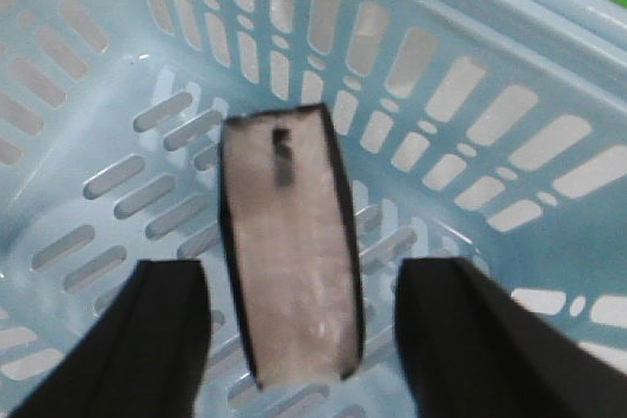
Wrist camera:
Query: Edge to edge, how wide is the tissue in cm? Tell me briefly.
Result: Around 2.8 centimetres, I'd say.
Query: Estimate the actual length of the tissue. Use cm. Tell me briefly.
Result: I'd guess 5.7 centimetres.
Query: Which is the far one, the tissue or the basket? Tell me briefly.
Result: The basket, by depth.
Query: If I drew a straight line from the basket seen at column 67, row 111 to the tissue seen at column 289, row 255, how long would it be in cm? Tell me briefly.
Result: About 25.1 centimetres, straight-line.
